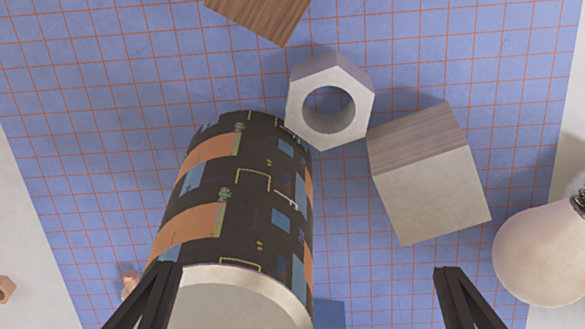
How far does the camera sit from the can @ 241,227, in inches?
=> I'd estimate 8.0 in.
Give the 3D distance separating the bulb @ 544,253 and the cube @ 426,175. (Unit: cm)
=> I'd say 7.6 cm.
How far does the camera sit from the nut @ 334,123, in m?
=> That's 0.279 m.
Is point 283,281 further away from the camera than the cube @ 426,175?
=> No.
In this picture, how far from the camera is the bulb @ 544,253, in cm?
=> About 27.6 cm from the camera.
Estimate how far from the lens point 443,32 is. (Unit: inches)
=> It's 10.4 in away.
